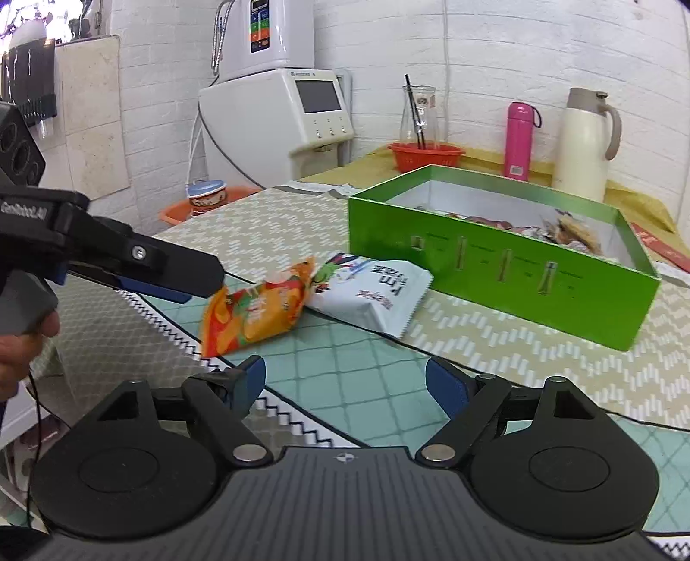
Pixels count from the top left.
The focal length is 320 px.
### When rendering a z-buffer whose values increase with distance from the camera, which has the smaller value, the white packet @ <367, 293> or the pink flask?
the white packet

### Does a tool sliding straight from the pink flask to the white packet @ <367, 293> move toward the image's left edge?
yes

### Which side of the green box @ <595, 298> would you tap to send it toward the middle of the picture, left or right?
right

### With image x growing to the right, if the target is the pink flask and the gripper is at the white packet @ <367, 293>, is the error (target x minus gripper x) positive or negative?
positive

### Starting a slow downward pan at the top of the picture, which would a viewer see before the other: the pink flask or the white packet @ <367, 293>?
the pink flask

